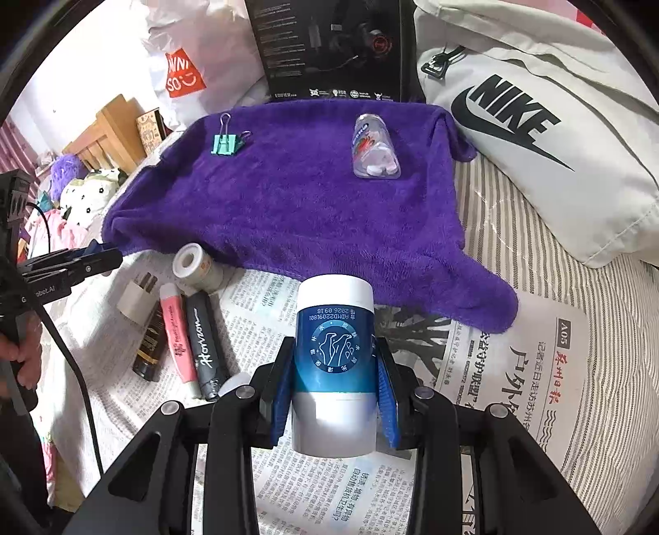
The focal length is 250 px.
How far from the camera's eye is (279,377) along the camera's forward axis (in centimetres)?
8.2

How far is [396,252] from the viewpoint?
132 millimetres

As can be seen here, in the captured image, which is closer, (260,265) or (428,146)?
(260,265)

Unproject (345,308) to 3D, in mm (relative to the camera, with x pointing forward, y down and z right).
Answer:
(99, 11, 4)

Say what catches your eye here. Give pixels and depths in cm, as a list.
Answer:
- white plug-like block (134,303): 15.9 cm
- dark brown tube (149,342): 15.4 cm
- white roll (194,266): 15.6 cm
- pink tube (179,333): 14.9 cm
- black marker (206,346): 14.7 cm

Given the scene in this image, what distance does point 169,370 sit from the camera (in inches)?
5.97

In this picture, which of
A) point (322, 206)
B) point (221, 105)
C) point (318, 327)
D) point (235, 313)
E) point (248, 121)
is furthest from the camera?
point (221, 105)

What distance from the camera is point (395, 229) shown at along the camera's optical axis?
0.583ft

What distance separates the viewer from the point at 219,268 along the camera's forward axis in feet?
0.59

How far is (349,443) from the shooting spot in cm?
7.9

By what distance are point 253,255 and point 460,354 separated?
0.483ft

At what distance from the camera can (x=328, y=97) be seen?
11.97 inches

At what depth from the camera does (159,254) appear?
0.21 meters

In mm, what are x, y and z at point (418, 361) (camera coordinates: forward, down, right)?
(138, 48, 49)

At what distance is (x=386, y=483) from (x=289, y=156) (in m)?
0.29

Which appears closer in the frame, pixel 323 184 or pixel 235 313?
pixel 235 313

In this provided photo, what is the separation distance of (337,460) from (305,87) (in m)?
0.43

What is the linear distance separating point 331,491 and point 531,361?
5.69 inches
